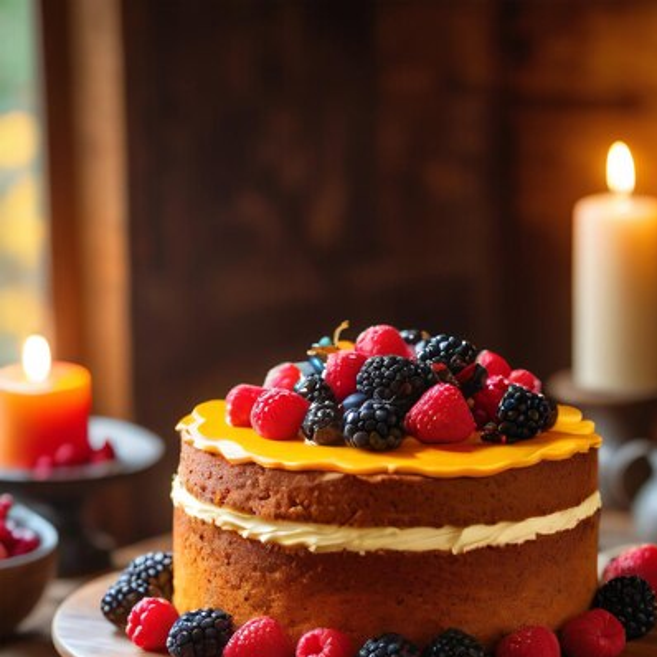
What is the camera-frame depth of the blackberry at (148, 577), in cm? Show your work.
Edge pixels: (122, 575), (173, 575)
Physical size across the line of sight ≈ 2.3 cm
Size in pixels = 173 − 122 = 51 px
Focal length ≈ 2590 px
Depth = focal length × physical size / size in pixels = 2590 × 2.3 / 51 = 116.8 cm
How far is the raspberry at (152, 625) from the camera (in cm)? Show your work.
Edge pixels: (161, 598), (142, 650)
Physical size across the line of sight ≈ 2.4 cm
Size in pixels = √((161 − 142)² + (650 − 598)²) = 55 px
Depth = focal length × physical size / size in pixels = 2590 × 2.4 / 55 = 113.0 cm
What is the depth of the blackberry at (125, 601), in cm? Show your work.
Edge pixels: (145, 581), (107, 620)
Physical size across the line of sight ≈ 2.4 cm
Size in pixels = √((145 − 107)² + (620 − 581)²) = 54 px
Depth = focal length × physical size / size in pixels = 2590 × 2.4 / 54 = 115.1 cm
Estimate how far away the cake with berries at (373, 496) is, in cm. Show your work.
Edge pixels: (171, 485), (597, 483)
Physical size across the line of sight ≈ 18.0 cm
Size in pixels = √((597 − 171)² + (485 − 483)²) = 426 px
Depth = focal length × physical size / size in pixels = 2590 × 18.0 / 426 = 109.4 cm
